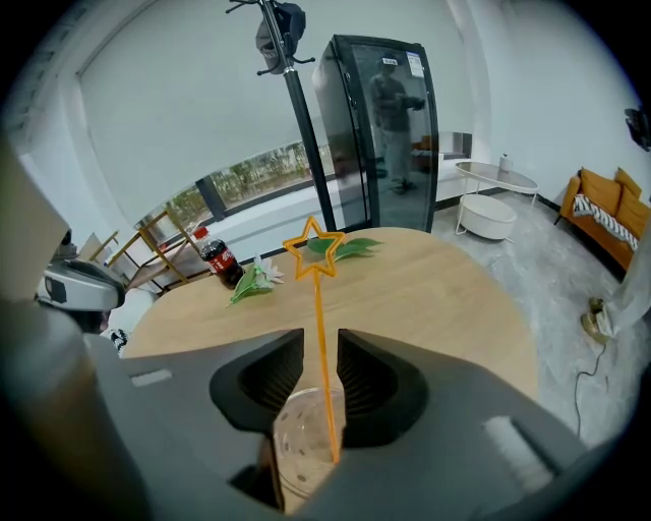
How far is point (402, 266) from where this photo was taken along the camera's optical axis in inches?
10.81

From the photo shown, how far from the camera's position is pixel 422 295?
218mm

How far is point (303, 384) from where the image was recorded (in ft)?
0.540

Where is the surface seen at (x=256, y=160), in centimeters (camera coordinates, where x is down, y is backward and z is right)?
(-70.1, -102.8, -51.2)

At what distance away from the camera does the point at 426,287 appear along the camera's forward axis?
226 millimetres

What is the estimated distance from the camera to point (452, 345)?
0.148 m

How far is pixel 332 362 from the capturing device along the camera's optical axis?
0.181 metres

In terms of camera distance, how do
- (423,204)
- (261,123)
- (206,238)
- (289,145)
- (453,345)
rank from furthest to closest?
(289,145)
(261,123)
(423,204)
(206,238)
(453,345)

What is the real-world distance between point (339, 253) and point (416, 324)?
0.192 metres

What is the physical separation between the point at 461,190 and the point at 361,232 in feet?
4.720

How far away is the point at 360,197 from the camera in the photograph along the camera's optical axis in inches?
25.10

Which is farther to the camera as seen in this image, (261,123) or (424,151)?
(261,123)

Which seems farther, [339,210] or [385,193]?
[339,210]

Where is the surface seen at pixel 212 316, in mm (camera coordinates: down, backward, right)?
(145, -283, -247)

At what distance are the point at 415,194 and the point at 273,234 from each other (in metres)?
0.846

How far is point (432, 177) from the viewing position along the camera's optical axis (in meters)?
0.572

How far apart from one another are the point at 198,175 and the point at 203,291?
0.974 metres
